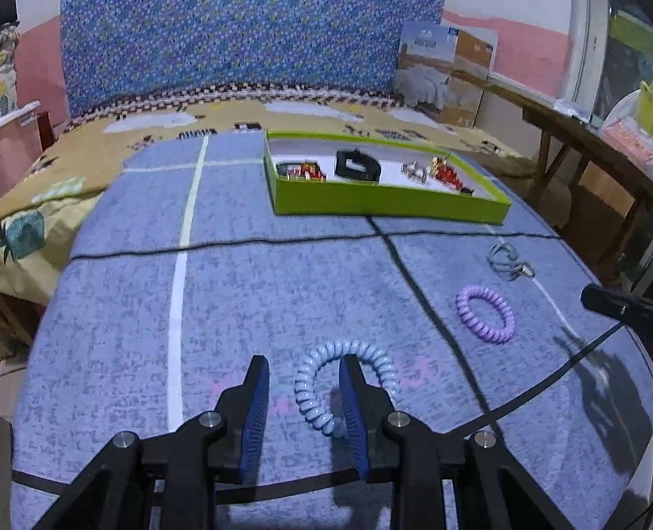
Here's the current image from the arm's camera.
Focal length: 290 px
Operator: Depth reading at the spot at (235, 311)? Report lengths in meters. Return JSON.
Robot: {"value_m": 0.159}
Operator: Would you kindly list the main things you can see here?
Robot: I can see coiled bands, a shallow tray of small accessories, a lined cloth, patterned fabrics, a box, a wooden table and gripper jaws.
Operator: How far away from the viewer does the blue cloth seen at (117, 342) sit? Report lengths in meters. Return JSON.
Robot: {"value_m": 0.125}
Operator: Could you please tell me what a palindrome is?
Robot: A palindrome is a word or phrase that reads the same forwards and backwards, such as "level".
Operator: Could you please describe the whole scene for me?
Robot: A gripper's dark jaws reach over a surface covered with a blue cloth that has dark and light lines. Coiled bands lie on the cloth, and a shallow green-sided tray holds a few small accessories. Behind it are patterned fabrics, a pink and white wall, a box and a wooden table.
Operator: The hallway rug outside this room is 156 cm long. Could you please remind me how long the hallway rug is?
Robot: The hallway rug is 156 cm long.
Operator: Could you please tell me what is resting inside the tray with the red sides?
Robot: The tray's sides are green, not red.
